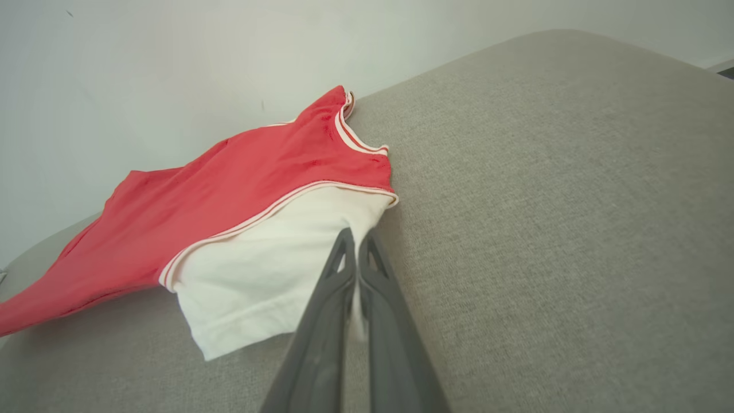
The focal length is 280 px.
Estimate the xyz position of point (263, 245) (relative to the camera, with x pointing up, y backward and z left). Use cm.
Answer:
(-0.8, -14.5, 5.4)

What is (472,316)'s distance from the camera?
0.15 metres

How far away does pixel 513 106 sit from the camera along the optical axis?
0.827ft

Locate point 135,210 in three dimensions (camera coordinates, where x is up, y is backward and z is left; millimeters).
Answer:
(18, -280, 239)

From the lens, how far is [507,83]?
28.4 cm

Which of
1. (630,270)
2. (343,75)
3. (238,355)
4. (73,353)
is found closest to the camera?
(630,270)

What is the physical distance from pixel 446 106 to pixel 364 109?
100 millimetres

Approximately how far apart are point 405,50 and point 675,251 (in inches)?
19.32

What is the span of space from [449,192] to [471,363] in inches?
4.55

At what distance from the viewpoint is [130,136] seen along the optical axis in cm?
52.7

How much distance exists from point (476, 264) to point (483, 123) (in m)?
0.14

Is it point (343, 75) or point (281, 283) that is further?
point (343, 75)

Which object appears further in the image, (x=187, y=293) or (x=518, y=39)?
(x=518, y=39)

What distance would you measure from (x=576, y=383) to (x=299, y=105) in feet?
1.83

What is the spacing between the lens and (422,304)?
16.0 centimetres

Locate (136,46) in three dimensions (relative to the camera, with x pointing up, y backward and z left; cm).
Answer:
(29.6, -43.5, 37.7)

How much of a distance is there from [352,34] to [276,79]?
0.15 m

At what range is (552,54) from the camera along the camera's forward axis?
30.5 centimetres

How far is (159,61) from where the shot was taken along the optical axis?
0.45 m

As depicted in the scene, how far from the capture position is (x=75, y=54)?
427 mm

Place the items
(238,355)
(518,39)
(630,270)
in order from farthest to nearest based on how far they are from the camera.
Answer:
(518,39) → (238,355) → (630,270)

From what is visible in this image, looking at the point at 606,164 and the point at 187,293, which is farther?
the point at 606,164

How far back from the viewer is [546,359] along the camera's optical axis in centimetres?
13.0
